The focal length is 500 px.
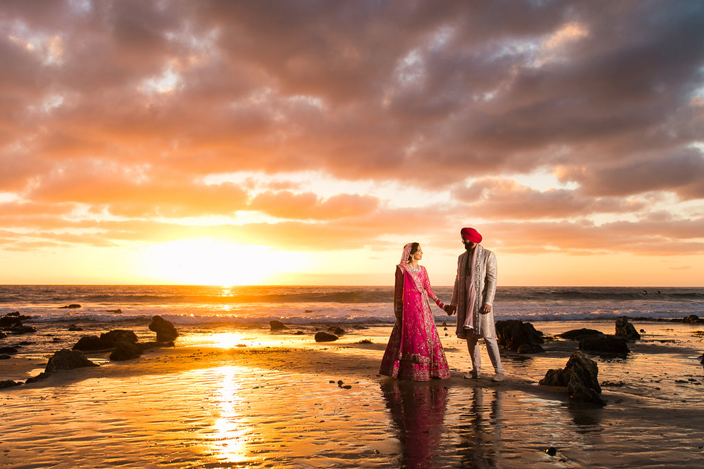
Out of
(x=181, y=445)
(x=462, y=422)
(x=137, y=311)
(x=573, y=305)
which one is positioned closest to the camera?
(x=181, y=445)

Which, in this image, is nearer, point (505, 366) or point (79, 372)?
point (79, 372)

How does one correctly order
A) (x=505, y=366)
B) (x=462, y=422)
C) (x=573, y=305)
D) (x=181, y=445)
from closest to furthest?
(x=181, y=445), (x=462, y=422), (x=505, y=366), (x=573, y=305)

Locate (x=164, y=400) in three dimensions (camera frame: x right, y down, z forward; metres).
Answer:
(-2.80, 2.49, 7.08)

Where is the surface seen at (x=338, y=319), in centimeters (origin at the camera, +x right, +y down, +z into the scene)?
(-92, 557, 3171)

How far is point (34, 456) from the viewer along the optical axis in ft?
14.5

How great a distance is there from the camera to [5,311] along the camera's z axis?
37.6m

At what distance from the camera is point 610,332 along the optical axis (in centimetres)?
2310

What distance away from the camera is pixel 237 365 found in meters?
11.0

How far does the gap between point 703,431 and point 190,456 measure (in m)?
5.61

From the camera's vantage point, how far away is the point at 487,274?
970 cm

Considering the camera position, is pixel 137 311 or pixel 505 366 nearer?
pixel 505 366

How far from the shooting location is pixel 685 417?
6422 mm

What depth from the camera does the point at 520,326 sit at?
15.8m

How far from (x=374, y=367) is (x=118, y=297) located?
54.9m

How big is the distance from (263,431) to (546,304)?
45.0 m

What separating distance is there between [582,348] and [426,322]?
8.27 m

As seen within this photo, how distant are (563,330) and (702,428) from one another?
1959 centimetres

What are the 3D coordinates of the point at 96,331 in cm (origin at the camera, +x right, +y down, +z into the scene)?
(-1258, 481, 2331)

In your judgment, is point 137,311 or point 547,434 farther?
point 137,311

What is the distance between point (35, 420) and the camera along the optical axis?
581 centimetres

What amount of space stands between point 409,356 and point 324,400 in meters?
2.56

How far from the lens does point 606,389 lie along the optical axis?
8.65 m
